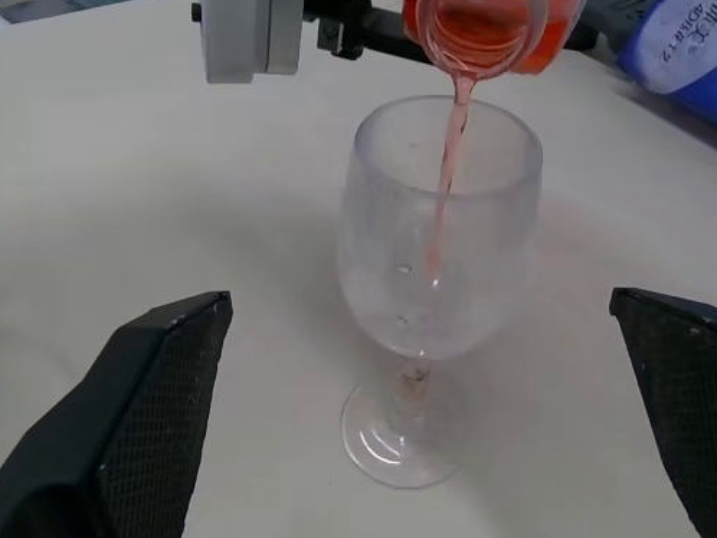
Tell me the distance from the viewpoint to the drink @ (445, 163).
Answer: 19.6 centimetres.
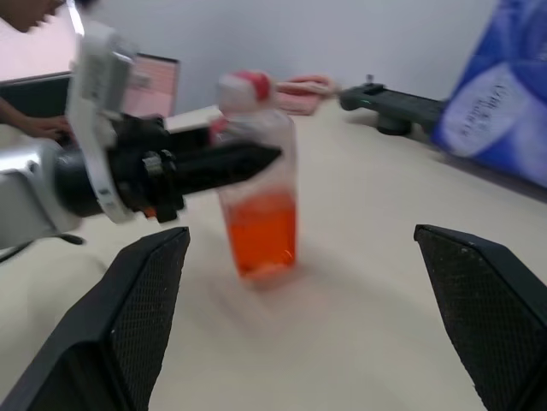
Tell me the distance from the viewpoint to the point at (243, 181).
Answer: 20.8 centimetres.
